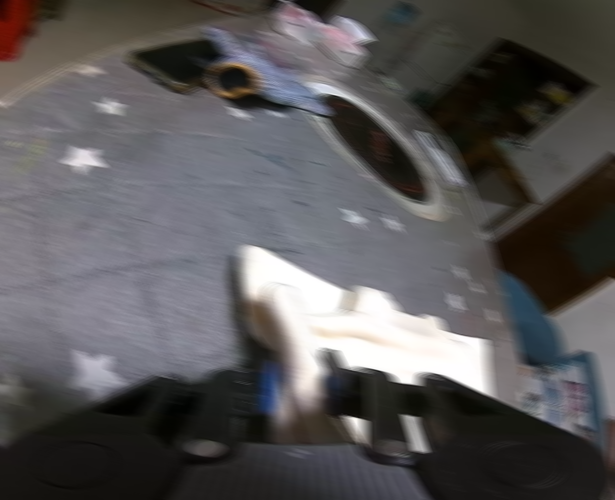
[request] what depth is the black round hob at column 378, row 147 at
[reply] 0.491 meters
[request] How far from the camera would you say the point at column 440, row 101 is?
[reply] 4.050 meters
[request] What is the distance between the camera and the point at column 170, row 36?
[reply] 0.316 meters
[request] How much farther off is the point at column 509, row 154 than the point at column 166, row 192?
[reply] 2.168 meters
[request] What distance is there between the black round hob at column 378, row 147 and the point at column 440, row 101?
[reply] 4.477 meters
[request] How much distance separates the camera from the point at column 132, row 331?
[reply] 0.133 meters
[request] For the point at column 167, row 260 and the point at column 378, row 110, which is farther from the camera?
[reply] the point at column 378, row 110
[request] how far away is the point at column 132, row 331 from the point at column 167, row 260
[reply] 0.047 meters
